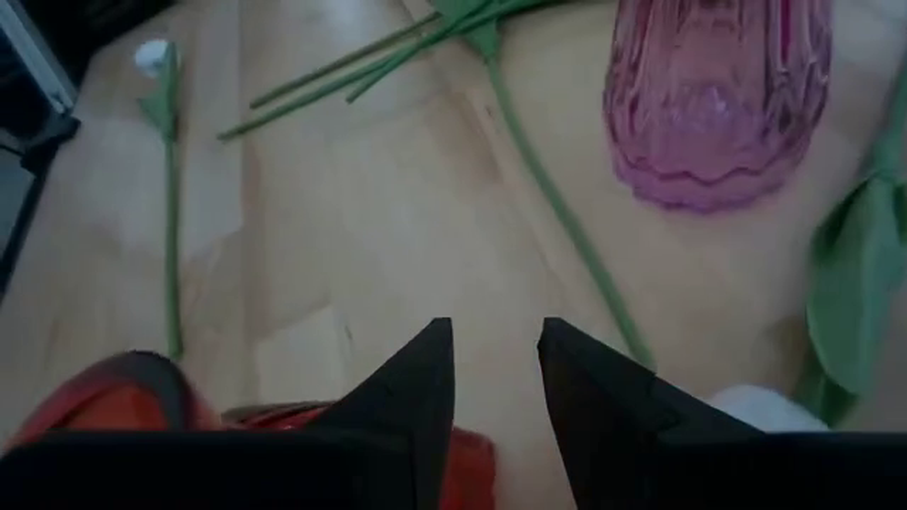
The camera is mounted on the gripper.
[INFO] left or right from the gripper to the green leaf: Right.
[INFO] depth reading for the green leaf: 12.6 cm.
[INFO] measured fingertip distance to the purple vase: 9.5 cm.
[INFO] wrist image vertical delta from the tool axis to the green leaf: 0.4 cm up.
